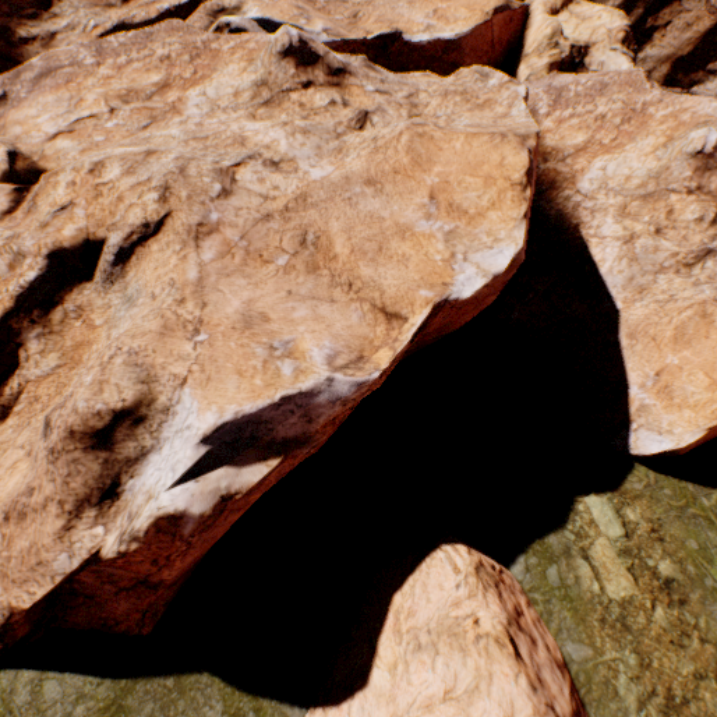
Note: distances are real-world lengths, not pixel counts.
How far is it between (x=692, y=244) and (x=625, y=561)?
19.1m

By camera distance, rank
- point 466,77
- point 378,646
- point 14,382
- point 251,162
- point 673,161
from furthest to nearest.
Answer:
1. point 466,77
2. point 673,161
3. point 251,162
4. point 14,382
5. point 378,646

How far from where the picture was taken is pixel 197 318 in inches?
584

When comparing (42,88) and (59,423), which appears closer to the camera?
(59,423)

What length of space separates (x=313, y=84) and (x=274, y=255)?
17.5 meters

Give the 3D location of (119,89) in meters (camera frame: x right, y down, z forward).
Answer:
(-15.82, -17.55, 30.48)

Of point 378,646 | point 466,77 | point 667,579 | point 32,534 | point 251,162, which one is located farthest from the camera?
point 466,77

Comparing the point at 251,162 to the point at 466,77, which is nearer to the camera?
the point at 251,162

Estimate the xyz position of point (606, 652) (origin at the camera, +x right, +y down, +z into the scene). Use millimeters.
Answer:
(9103, 10860, 15867)

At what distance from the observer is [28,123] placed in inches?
1115

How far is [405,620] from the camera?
559 inches

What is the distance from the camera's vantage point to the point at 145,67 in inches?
1262

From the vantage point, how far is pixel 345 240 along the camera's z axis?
774 inches

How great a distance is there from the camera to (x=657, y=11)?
164ft

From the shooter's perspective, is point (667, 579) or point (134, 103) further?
point (134, 103)

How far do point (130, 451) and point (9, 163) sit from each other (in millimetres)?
19883

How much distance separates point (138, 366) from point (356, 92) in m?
25.5

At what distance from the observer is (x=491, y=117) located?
27066mm

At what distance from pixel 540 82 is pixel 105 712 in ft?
163

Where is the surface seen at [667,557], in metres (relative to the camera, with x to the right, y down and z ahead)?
(13.33, 8.64, 18.94)

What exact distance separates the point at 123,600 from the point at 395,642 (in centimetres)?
856

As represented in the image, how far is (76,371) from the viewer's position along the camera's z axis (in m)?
16.3

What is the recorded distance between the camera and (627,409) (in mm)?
23197
